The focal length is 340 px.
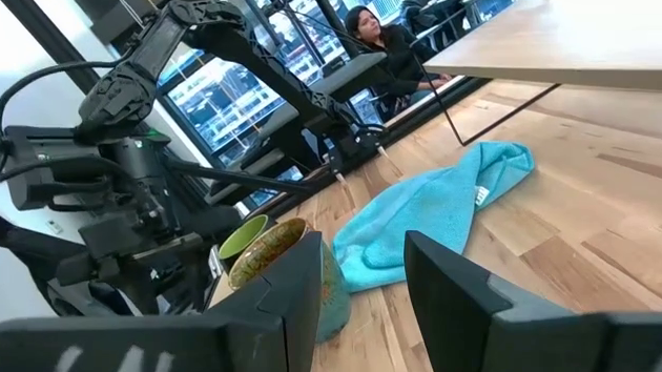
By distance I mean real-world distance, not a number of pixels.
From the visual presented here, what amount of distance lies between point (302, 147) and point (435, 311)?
3.465 ft

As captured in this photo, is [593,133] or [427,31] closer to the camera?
[593,133]

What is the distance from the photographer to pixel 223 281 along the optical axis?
0.671m

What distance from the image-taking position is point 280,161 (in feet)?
3.662

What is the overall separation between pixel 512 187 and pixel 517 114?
20.3 centimetres

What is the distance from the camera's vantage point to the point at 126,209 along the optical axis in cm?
34.3

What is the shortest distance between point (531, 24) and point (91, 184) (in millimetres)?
481

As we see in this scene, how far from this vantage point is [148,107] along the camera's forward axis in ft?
1.167

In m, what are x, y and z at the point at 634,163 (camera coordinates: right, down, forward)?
(0.293, -0.022, 0.322)

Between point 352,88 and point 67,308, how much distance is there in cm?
252.7

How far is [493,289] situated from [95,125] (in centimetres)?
37.1

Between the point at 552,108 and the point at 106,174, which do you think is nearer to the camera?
the point at 106,174

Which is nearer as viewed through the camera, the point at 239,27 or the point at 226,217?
the point at 226,217

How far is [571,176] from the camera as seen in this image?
0.355 meters

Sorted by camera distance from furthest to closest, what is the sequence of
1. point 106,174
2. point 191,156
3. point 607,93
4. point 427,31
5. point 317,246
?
point 191,156
point 427,31
point 607,93
point 106,174
point 317,246

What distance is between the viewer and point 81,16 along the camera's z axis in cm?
313.1

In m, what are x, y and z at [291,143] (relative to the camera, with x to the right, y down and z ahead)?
(-0.128, -0.139, 1.116)

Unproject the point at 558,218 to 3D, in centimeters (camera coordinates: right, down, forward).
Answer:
(21.7, 3.1, 31.9)

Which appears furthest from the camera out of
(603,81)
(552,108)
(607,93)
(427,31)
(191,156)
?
(191,156)

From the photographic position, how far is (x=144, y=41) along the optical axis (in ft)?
1.238

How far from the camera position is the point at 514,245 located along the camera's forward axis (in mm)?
322

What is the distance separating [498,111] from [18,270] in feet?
9.812

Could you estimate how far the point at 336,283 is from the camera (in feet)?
1.151
